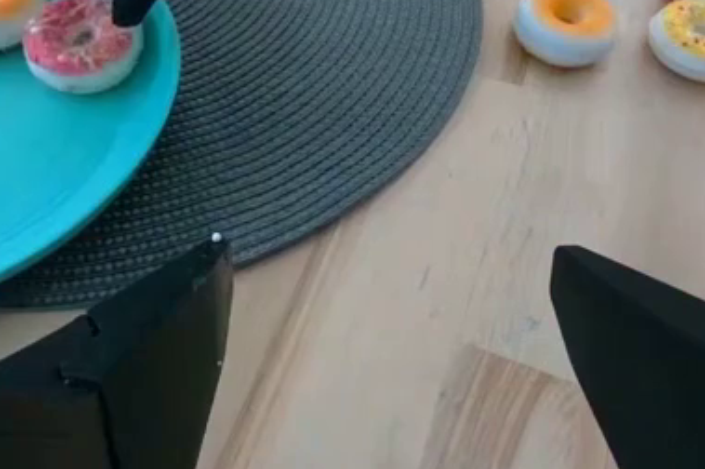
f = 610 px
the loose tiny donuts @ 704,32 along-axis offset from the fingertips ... 0.20 m.
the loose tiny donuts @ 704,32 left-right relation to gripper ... Right.
